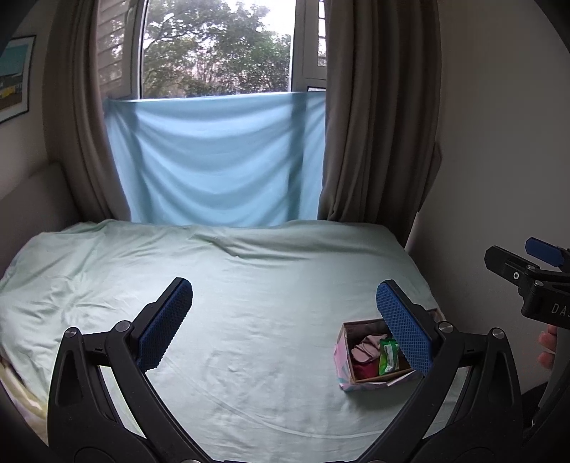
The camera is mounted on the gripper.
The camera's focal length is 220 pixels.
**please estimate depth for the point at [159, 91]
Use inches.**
Roughly 34.1 in.

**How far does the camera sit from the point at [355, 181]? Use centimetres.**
Looks like 91.3 cm.

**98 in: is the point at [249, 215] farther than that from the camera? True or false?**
False.

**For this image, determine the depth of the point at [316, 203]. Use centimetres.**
It's roughly 119.0 cm from the lens.

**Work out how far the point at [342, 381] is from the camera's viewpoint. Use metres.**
The point at [342, 381] sits about 0.440 m away.

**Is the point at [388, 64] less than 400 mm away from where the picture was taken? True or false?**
False.

